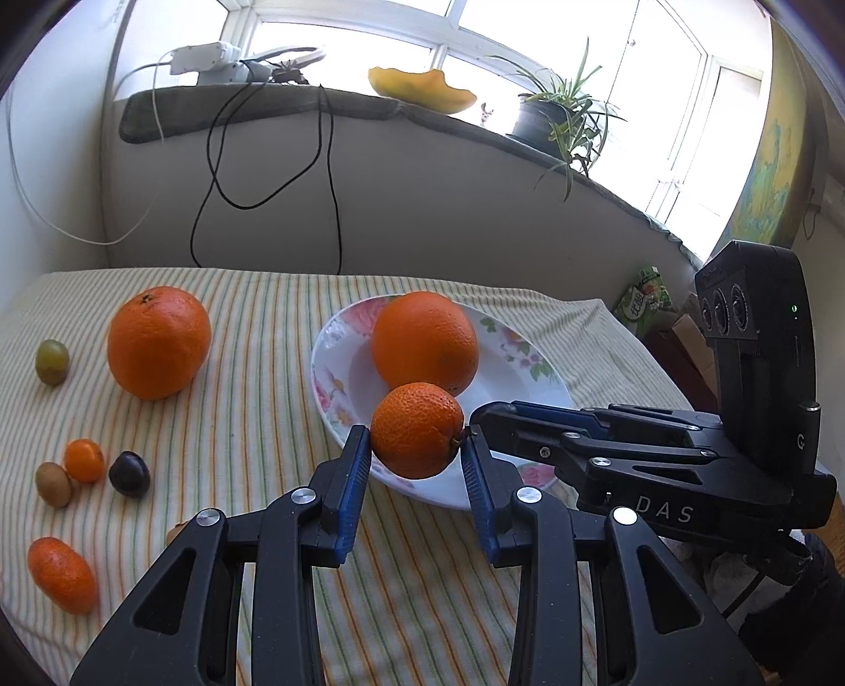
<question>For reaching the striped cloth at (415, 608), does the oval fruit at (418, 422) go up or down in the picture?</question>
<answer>Down.</answer>
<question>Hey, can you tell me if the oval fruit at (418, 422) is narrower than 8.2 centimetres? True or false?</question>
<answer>True.</answer>
